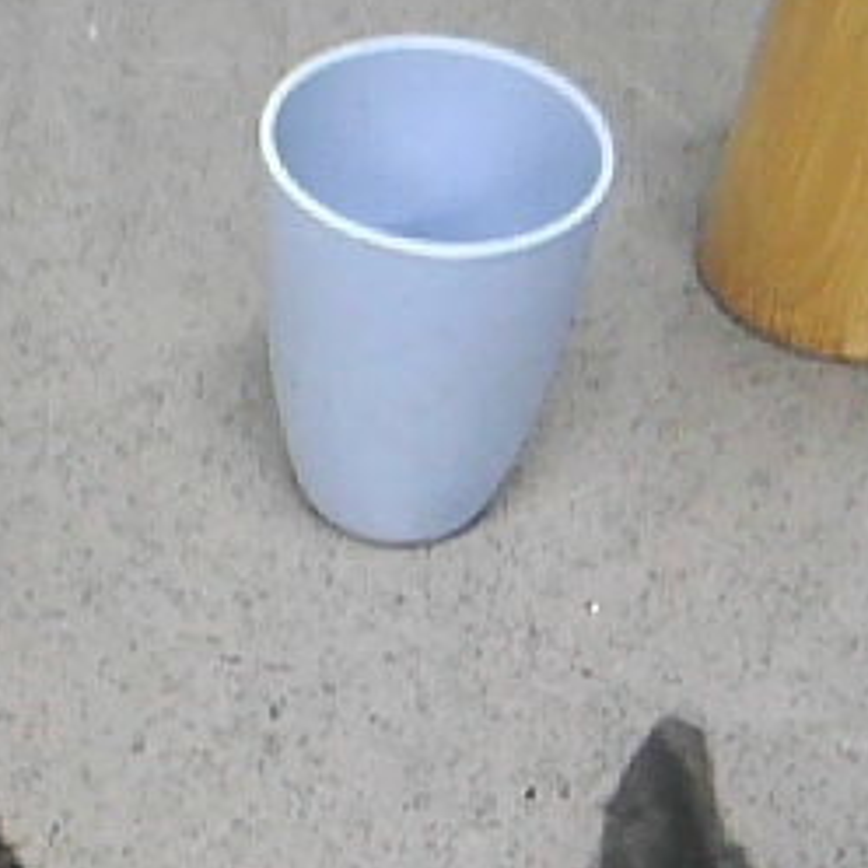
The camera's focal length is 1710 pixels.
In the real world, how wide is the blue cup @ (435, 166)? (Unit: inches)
About 3 inches
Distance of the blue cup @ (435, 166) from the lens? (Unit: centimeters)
About 42 centimeters
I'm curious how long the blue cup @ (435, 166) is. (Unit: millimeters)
About 119 millimeters
